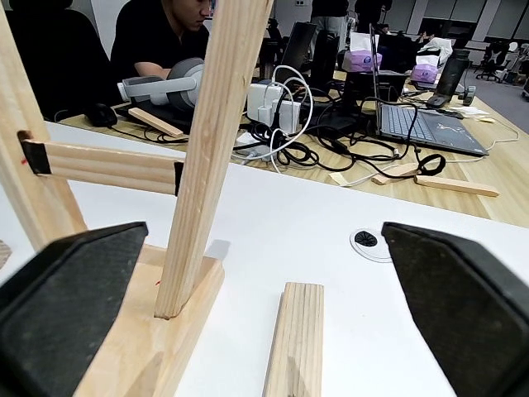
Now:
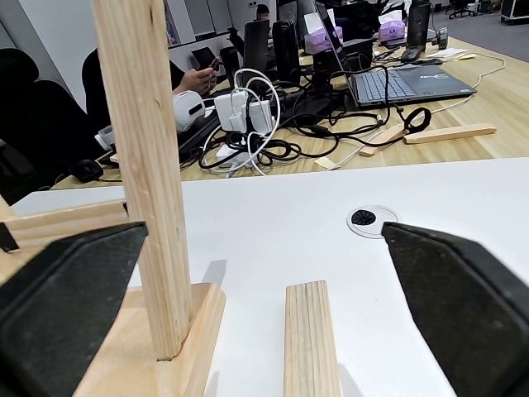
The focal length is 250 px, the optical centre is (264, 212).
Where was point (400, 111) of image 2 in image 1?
[417, 151]
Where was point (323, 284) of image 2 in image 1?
[321, 289]
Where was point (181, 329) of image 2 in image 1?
[186, 293]
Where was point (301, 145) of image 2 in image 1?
[319, 154]
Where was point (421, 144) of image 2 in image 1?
[429, 187]
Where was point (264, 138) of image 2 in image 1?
[288, 138]
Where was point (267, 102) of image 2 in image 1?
[299, 105]
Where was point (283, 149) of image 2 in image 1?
[302, 153]
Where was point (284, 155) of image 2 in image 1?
[302, 160]
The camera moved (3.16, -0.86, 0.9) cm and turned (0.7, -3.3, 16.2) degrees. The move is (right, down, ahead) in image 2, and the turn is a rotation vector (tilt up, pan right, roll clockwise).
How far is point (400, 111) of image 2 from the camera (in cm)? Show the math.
Same point in image 1: (417, 151)
Lens distortion: small
Without the rotation = (417, 151) rotated by (-0.7, 3.3, -16.2) degrees = (413, 109)
Shift in x = 413 - 400 = 13 px
Pixels from centre = 413 - 264 = 149 px
Depth = (focal length · move right - pixels from centre · move ahead) / shift = (250 · 3.16 - 149 · 0.9) / 13 = (790 - 134.1) / 13 = 655.9 / 13 = 50.5 cm
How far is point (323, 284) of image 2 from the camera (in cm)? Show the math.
Same point in image 1: (321, 289)
Lens distortion: small
Without the rotation = (321, 289) rotated by (-0.7, 3.3, -16.2) degrees = (357, 272)
Shift in x = 357 - 323 = 34 px
Pixels from centre = 357 - 264 = 93 px
Depth = (focal length · move right - pixels from centre · move ahead) / shift = (250 · 3.16 - 93 · 0.9) / 34 = (790 - 83.7) / 34 = 706.3 / 34 = 20.8 cm
